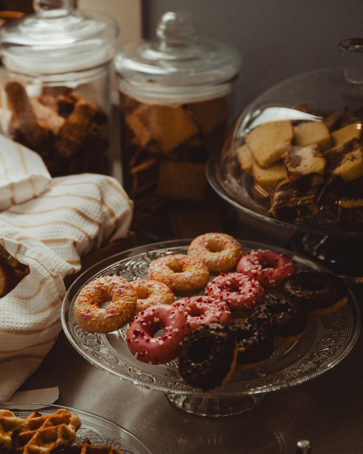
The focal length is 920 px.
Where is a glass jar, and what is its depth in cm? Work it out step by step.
Pixel: (172, 121)
Edge pixels: (160, 237), (183, 13)
Apparent size = √((183 − 160)² + (237 − 13)²) = 225 px
Actual size ≈ 29.3 cm
Depth = focal length × actual size ÷ apparent size = 920 × 29.3 ÷ 225 = 119.8 cm
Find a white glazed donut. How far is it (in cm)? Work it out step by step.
Pixel: (179, 273)
Edge pixels: (148, 267), (208, 278)
Apparent size = √((208 − 148)² + (278 − 267)²) = 61 px
Actual size ≈ 6.7 cm
Depth = focal length × actual size ÷ apparent size = 920 × 6.7 ÷ 61 = 101.0 cm
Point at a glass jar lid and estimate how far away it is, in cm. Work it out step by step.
Pixel: (177, 63)
Edge pixels: (115, 64), (239, 61)
Apparent size = √((239 − 115)² + (64 − 61)²) = 124 px
Actual size ≈ 16.1 cm
Depth = focal length × actual size ÷ apparent size = 920 × 16.1 ÷ 124 = 119.5 cm
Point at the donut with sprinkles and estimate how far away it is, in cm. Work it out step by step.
Pixel: (150, 328)
Edge pixels: (133, 355), (182, 312)
Apparent size = √((182 − 133)² + (355 − 312)²) = 65 px
Actual size ≈ 6.4 cm
Depth = focal length × actual size ÷ apparent size = 920 × 6.4 ÷ 65 = 90.6 cm
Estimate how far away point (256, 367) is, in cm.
90.6
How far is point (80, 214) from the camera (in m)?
1.09
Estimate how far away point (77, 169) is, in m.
1.25
